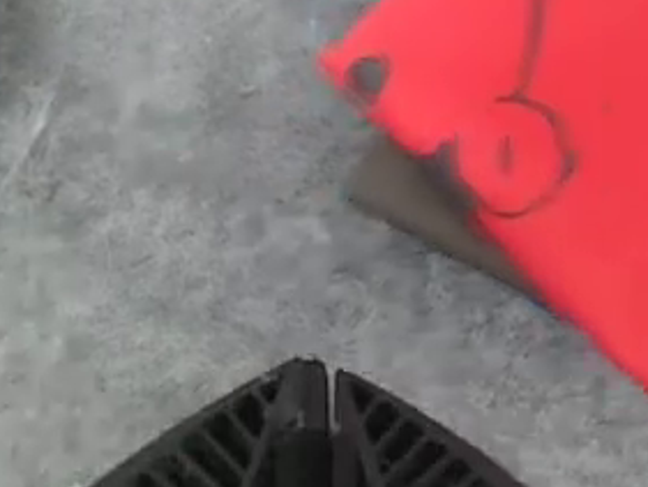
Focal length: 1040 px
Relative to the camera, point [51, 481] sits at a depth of 27 cm.
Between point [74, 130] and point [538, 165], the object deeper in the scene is point [74, 130].
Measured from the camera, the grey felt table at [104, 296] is 26 cm away.
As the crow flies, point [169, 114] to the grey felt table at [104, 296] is 5 cm.
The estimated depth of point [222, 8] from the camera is 26 cm.
